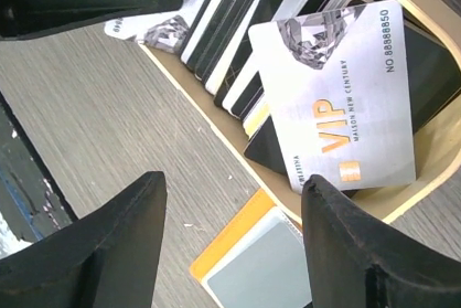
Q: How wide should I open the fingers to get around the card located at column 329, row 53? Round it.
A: Probably around 5 centimetres.
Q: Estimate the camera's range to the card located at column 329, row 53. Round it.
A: Somewhere near 18 centimetres.
